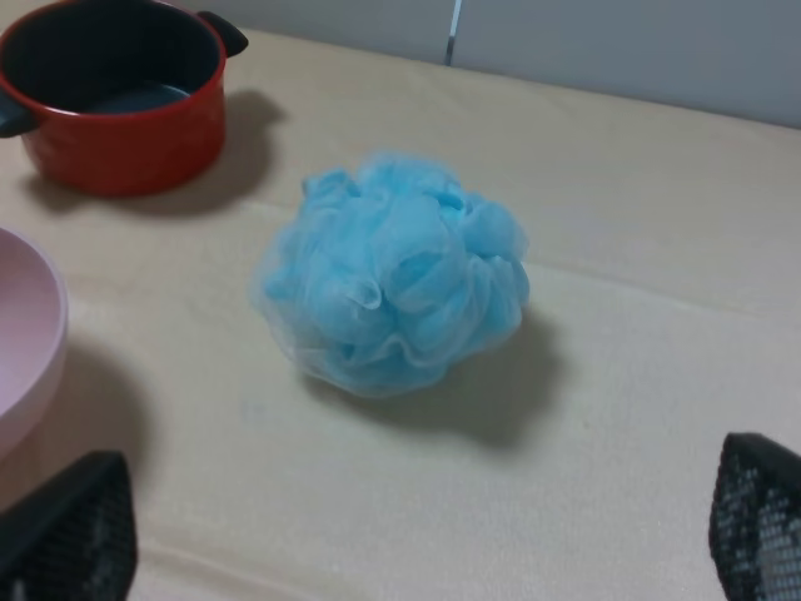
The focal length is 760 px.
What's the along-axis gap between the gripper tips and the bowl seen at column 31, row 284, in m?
0.282 m
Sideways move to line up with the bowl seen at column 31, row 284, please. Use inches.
left by 7.4 in
